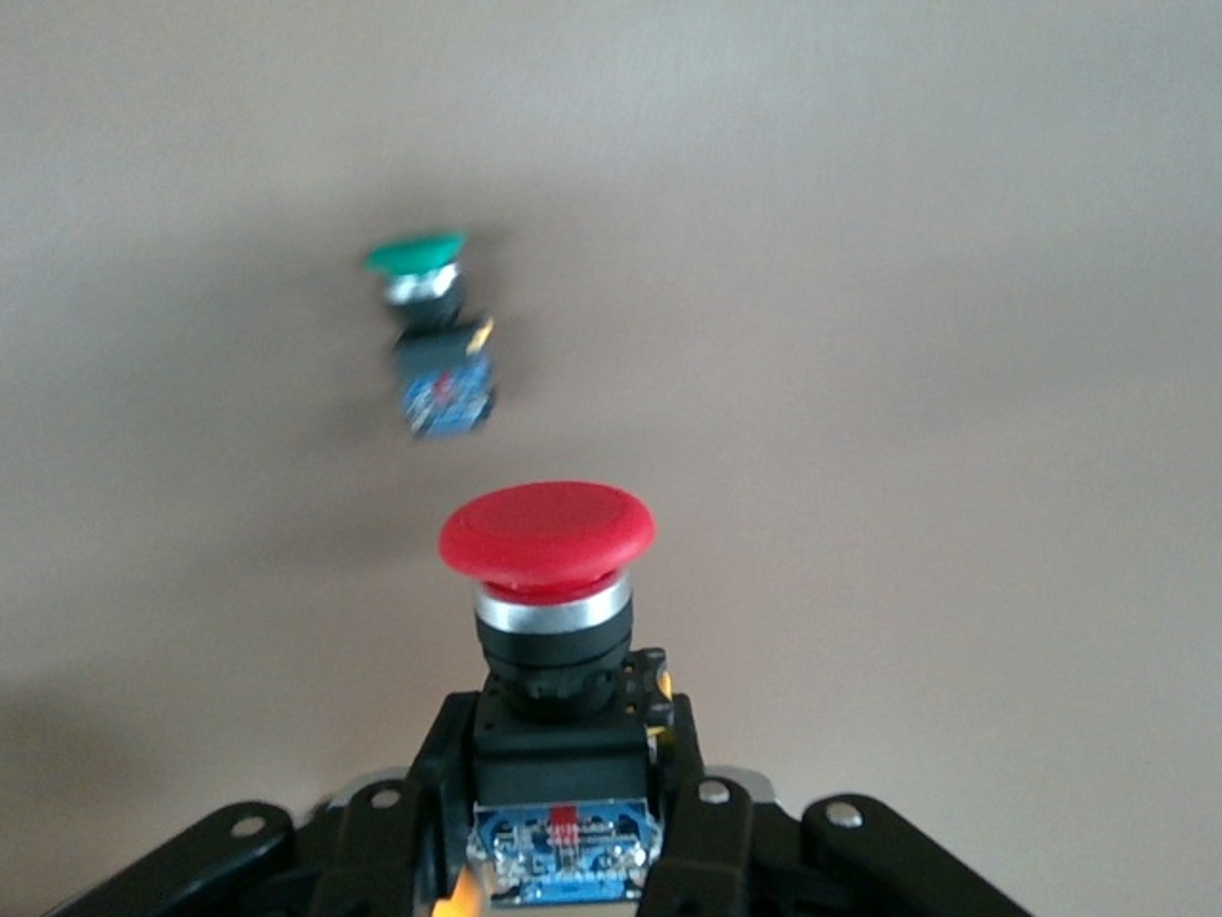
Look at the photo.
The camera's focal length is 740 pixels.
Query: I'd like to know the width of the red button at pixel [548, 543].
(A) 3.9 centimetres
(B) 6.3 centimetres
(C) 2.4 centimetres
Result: (A)
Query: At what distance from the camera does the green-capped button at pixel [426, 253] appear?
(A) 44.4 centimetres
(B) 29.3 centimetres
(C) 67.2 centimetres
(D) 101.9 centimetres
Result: (B)
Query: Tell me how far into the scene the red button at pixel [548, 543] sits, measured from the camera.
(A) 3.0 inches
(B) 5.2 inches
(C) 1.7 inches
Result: (B)
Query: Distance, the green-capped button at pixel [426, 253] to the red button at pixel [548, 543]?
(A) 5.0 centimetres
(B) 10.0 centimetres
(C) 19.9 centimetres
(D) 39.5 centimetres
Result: (C)
